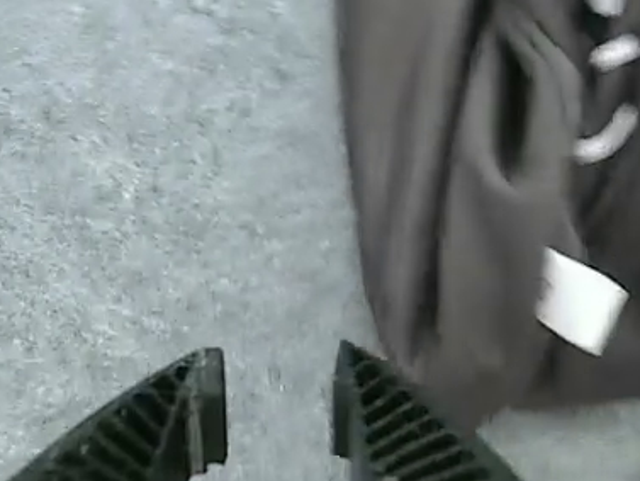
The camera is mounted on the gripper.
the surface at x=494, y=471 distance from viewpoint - 9.9 centimetres
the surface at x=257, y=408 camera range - 21.4 centimetres
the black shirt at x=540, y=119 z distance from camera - 19.8 centimetres
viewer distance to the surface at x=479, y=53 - 20.2 centimetres
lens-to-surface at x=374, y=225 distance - 20.7 centimetres
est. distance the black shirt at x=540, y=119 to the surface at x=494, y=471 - 12.0 centimetres
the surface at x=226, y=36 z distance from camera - 20.2 centimetres
